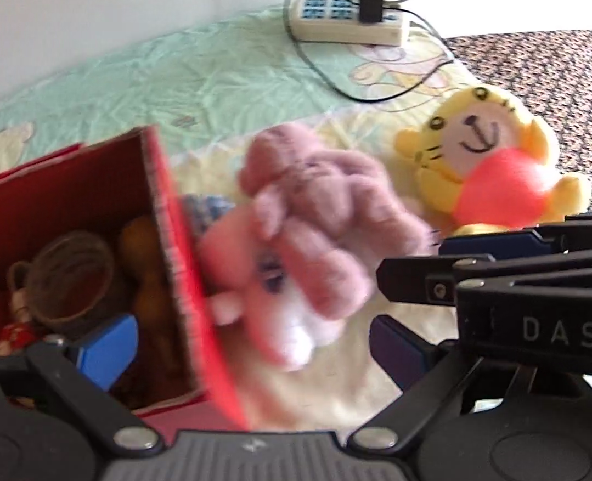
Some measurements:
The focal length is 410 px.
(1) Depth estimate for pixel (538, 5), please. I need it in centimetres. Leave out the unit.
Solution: 73.9
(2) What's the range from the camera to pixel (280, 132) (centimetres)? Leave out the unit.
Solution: 28.9
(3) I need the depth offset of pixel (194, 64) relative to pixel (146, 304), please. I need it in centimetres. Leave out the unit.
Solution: 23.6
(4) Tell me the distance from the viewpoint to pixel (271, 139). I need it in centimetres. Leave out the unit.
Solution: 28.6
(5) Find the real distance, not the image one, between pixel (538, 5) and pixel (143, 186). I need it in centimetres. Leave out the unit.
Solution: 98.7
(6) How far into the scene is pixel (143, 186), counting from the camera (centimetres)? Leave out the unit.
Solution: 30.0
